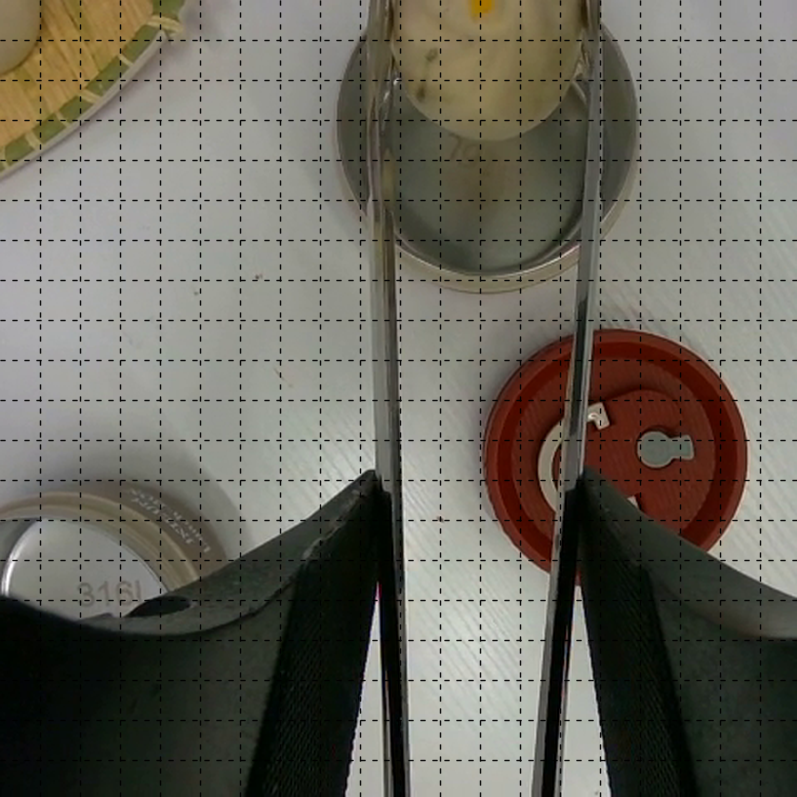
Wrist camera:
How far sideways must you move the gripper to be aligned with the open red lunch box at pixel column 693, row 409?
The lateral shift required before the jaws line up with the open red lunch box at pixel column 693, row 409 is 95 mm right.
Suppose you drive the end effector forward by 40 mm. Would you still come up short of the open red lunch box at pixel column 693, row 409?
Yes.
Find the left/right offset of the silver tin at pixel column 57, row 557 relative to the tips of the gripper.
In the left-right direction, the silver tin at pixel column 57, row 557 is displaced from the claw by 191 mm left.
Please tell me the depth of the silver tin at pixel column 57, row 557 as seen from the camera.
The range from the camera to the silver tin at pixel column 57, row 557 is 293 mm.
